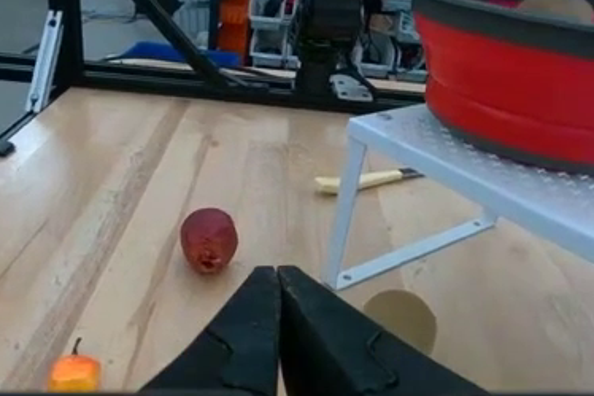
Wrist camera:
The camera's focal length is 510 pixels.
Which is true of the fruit seen at (x=207, y=228) compared with the red bowl seen at (x=577, y=97): it is farther from the camera, or it is closer to the camera?
A. closer
B. farther
B. farther
Is the fruit seen at (x=207, y=228) less wide than 9 cm?
A. Yes
B. No
A. Yes
For the red bowl seen at (x=577, y=97) to reach the fruit seen at (x=207, y=228), which vertical direction in the image does it need to move?
A. down
B. up
A. down
Compared with the red bowl seen at (x=577, y=97), which side is the fruit seen at (x=207, y=228) on in the image, left or right?
A. right
B. left
B. left
